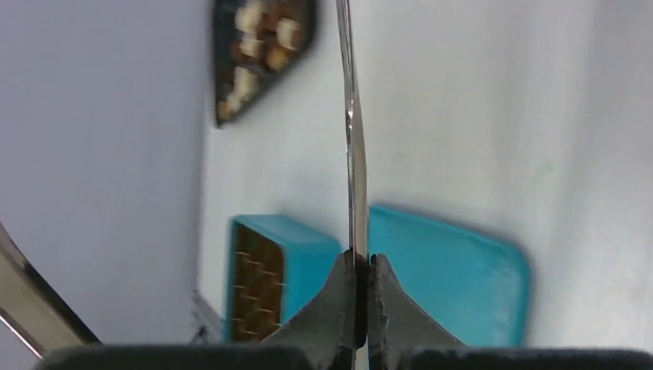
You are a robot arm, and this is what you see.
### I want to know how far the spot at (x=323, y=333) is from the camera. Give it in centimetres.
8.1

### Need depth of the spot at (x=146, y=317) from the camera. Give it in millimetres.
913

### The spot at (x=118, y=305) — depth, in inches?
34.9

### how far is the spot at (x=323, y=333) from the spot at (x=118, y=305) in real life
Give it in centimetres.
91.8

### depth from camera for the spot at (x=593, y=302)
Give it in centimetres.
22.2

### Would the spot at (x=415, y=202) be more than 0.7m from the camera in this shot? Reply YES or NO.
NO

